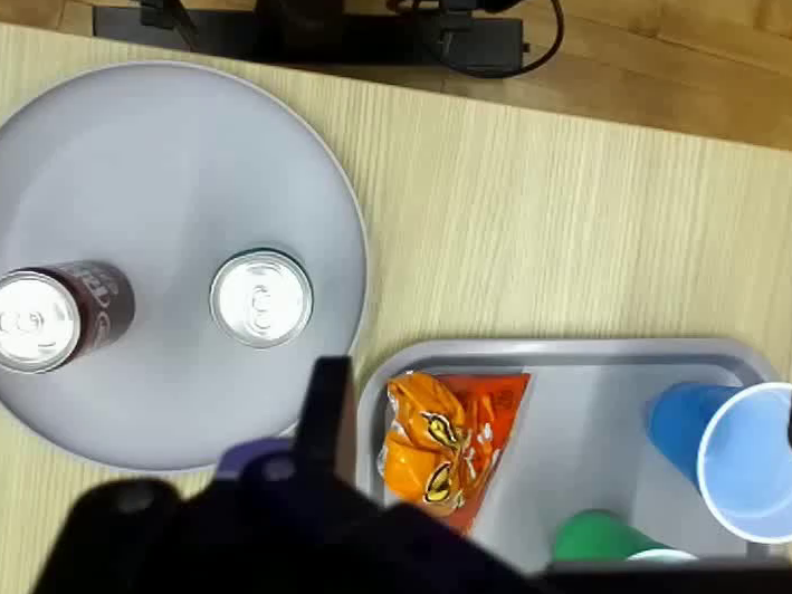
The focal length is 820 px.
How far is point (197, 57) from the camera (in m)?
0.527
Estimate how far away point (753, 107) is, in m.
1.333
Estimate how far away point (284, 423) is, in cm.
54.3
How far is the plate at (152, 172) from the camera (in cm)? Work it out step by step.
True span ≈ 26.4 cm
Edge pixels: (27, 426), (281, 102)
Apparent span = √((281 - 27)² + (426 - 102)²) = 412 px
Depth = focal length · true span / apparent span = 820 · 26.4 / 412 = 52.5 cm
